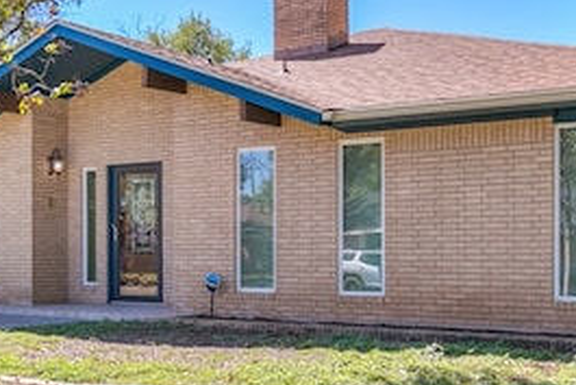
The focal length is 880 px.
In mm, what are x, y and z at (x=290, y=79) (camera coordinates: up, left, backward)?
(1560, -12, -12395)

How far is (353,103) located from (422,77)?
1386 mm

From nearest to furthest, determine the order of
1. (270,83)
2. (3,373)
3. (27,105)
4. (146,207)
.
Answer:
1. (27,105)
2. (3,373)
3. (270,83)
4. (146,207)

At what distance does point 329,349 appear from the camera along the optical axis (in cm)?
884

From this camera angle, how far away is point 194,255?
39.6 feet

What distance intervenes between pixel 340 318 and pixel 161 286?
3508 millimetres

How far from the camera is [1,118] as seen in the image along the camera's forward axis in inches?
548

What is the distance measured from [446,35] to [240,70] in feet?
12.8

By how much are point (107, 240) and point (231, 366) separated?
6457mm

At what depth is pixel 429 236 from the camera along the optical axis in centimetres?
1047

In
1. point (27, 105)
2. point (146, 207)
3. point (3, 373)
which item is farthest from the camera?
point (146, 207)

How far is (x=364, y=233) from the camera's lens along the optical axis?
430 inches

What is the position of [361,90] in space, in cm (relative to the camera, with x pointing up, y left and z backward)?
(127, -91, -1124)

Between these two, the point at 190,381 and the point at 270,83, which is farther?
the point at 270,83

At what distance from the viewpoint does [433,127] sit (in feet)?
34.3

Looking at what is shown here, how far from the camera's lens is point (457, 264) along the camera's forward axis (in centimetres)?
1031

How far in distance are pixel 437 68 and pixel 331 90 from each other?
1.49 metres

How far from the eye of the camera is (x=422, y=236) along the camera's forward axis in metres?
10.5

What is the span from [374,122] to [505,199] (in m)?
1.71

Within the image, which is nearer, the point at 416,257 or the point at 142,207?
the point at 416,257

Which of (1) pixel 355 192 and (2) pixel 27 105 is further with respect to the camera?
(1) pixel 355 192

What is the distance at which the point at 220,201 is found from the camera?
38.9 ft

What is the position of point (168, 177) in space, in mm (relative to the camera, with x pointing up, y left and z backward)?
(223, 1794, -13059)
